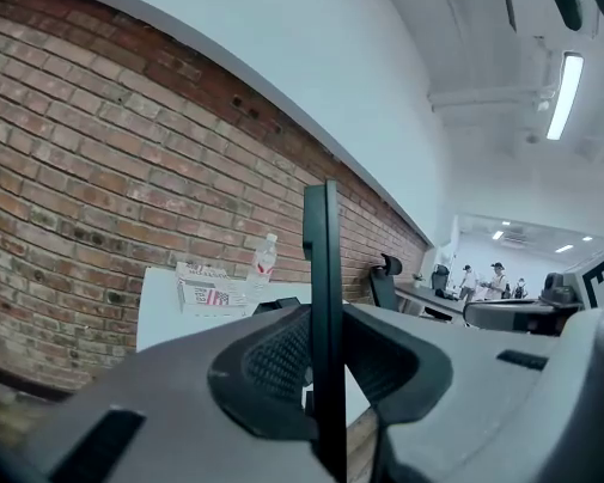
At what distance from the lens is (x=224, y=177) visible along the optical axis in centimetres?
59.4

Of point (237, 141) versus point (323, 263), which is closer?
point (323, 263)

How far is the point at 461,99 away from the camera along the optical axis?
113.1cm

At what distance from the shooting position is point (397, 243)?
1713 millimetres

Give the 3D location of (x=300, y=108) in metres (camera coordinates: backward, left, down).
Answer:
(-0.541, 0.014, -0.471)

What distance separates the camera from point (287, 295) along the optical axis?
0.761 meters

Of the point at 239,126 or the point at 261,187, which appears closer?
the point at 239,126

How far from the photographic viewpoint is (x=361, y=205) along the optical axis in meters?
1.138

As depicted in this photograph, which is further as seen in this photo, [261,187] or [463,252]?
[463,252]

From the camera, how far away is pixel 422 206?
5.280 ft

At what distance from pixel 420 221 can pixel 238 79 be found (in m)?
1.924

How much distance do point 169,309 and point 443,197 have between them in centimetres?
325.2

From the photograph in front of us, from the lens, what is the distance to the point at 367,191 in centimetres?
115.2

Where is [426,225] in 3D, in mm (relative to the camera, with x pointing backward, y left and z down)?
(-1852, -1472, -161)

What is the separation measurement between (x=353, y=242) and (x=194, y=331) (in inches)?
40.23

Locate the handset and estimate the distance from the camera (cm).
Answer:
(323, 270), 10.5 cm

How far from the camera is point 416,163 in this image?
1.313 m

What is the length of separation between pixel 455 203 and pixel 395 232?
1.937m
